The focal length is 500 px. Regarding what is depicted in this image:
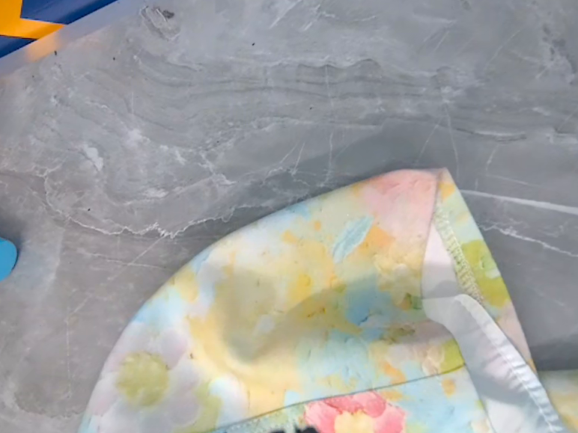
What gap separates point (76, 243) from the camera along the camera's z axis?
32.3 cm

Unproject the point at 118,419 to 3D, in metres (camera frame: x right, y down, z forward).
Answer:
(-0.079, 0.086, 0.243)

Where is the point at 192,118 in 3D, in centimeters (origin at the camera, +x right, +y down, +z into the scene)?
(-6.3, -6.1, 32.6)

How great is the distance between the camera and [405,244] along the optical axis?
0.824ft

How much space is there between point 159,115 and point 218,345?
158 mm

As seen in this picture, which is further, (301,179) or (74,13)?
(74,13)

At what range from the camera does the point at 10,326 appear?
0.319 m

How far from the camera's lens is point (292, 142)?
30.2 cm

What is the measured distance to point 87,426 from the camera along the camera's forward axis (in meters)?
0.244

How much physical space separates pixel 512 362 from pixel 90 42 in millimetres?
337

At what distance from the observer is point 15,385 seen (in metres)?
0.307

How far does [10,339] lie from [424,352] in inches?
9.69

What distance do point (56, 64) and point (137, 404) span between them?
0.816ft

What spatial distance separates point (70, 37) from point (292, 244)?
256mm

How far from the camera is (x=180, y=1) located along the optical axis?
1.167 feet

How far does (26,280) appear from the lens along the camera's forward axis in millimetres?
325

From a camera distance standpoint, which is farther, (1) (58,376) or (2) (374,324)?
(1) (58,376)

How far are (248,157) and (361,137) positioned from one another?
0.228 feet

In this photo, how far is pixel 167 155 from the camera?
1.059ft

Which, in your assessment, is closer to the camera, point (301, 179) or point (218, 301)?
point (218, 301)

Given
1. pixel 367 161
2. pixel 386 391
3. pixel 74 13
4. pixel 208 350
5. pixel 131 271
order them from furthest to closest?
pixel 74 13, pixel 131 271, pixel 367 161, pixel 208 350, pixel 386 391

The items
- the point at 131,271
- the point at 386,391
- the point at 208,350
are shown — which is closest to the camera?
the point at 386,391

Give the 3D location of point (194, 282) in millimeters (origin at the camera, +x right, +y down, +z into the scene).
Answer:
(-48, 30, 259)
